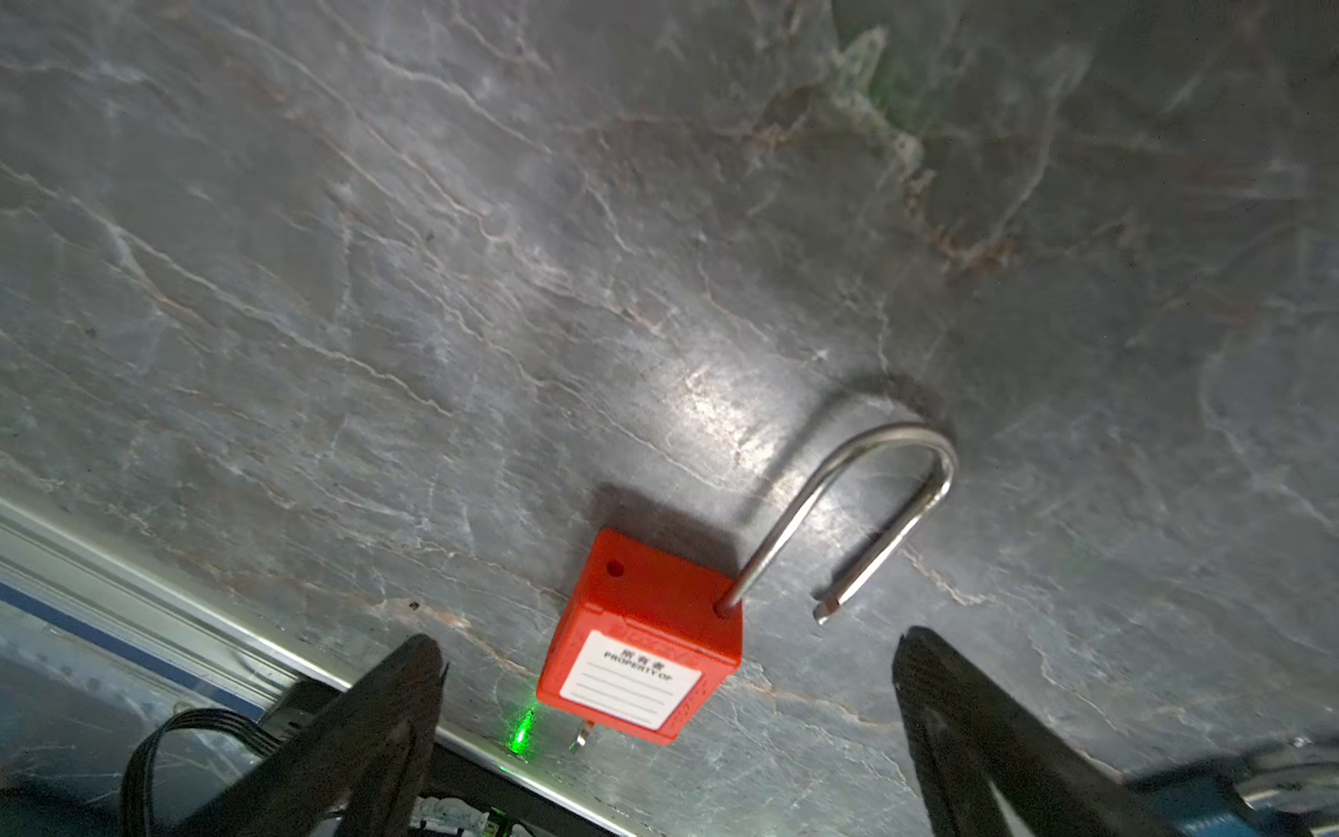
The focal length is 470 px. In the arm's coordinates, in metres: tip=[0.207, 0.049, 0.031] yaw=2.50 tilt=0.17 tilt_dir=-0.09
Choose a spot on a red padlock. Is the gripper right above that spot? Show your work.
Red padlock: at (642, 660)
Spot straight below the gripper: (670, 621)
Offset right in the picture ~ -0.006 m
Offset up in the picture ~ -0.009 m
Picture right, in the arm's axes = (cos(yaw), sin(yaw)) = (cos(2.50), sin(2.50)) = (-0.801, 0.598)
Picture up, in the arm's axes = (-sin(yaw), cos(yaw)) = (-0.598, -0.801)
Move = offset right * picture right + offset up * picture up = -0.006 * (-0.801, 0.598) + (-0.009) * (-0.598, -0.801) = (0.010, 0.004) m
Target = tip + move = (0.207, 0.049) + (0.010, 0.004) = (0.217, 0.053) m
Distance to move = sqrt(0.010**2 + 0.004**2) = 0.011 m
Lined up (within 0.02 m)? 0.011 < 0.02, so yes
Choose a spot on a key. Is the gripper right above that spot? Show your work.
Key: at (583, 738)
Spot straight below the gripper: (670, 621)
Offset right in the picture ~ -0.037 m
Offset up in the picture ~ -0.105 m
Picture right, in the arm's axes = (cos(yaw), sin(yaw)) = (cos(2.50), sin(2.50)) = (-0.801, 0.598)
Picture up, in the arm's axes = (-sin(yaw), cos(yaw)) = (-0.598, -0.801)
Move = offset right * picture right + offset up * picture up = -0.037 * (-0.801, 0.598) + (-0.105) * (-0.598, -0.801) = (0.092, 0.062) m
Target = tip + move = (0.207, 0.049) + (0.092, 0.062) = (0.299, 0.111) m
Distance to move = sqrt(0.092**2 + 0.062**2) = 0.111 m
Lined up (within 0.02 m)? 0.111 >= 0.02, so no
